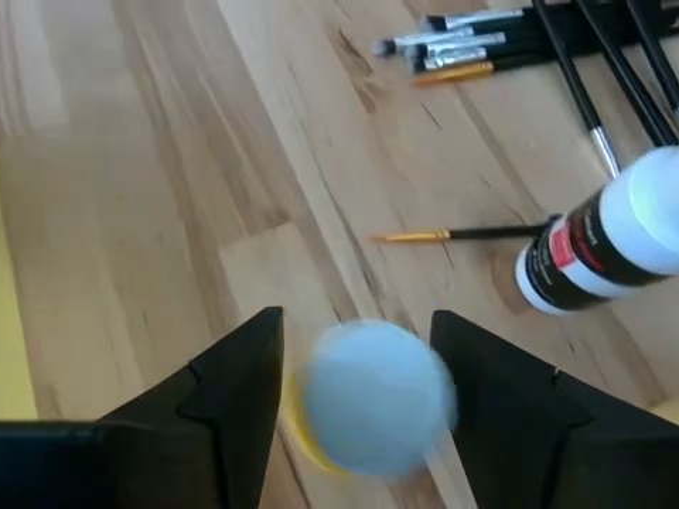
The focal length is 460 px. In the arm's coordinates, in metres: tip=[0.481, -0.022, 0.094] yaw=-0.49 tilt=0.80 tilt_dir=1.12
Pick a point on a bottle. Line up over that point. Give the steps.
Bottle: pixel (672, 218)
Spot straight below the gripper: (363, 338)
Error right in the picture ≈ 0.078 m
Error up in the picture ≈ 0.027 m
Picture right, in the arm's axes = (cos(yaw), sin(yaw)) = (cos(-0.49), sin(-0.49)) = (0.882, -0.471)
Picture up, in the arm's axes = (-sin(yaw), cos(yaw)) = (0.471, 0.882)
Move = error right × picture right + error up × picture up = 0.078 × (0.882, -0.471) + 0.027 × (0.471, 0.882) = (0.082, -0.013) m
Target = tip + move = (0.481, -0.022) + (0.082, -0.013) = (0.563, -0.035) m
Length of the move = √(0.082² + (-0.013)²) = 0.083 m
Lined up before moving (within 0.02 m)? 0.083 ≥ 0.02, so no
